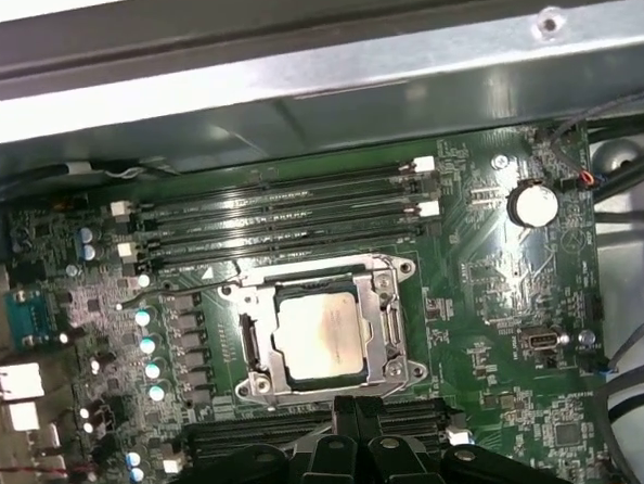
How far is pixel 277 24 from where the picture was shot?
0.225 ft

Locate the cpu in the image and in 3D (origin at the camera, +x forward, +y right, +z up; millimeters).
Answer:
(321, 333), at (219, 0, -47)

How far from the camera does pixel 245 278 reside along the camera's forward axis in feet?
0.74

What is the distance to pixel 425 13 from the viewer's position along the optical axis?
6.8 centimetres

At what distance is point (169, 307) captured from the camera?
23.1cm

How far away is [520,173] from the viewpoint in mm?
213

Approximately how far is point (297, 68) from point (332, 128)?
0.313 feet

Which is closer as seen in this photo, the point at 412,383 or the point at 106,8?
the point at 106,8

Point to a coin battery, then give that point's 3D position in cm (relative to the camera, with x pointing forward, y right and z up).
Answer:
(533, 204), at (20.8, 10.4, 1.8)

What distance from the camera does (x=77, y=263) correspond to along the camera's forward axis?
0.768 ft

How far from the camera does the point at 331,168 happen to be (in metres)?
0.22

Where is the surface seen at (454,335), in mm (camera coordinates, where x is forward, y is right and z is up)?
(223, 70, -49)

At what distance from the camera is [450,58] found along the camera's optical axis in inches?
2.70

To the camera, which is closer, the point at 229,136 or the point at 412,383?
the point at 229,136

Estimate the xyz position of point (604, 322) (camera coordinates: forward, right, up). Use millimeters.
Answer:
(229, 154, -44)

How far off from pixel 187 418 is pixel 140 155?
146 millimetres

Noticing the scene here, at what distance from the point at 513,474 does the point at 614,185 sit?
0.18m

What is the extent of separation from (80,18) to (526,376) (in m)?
0.24
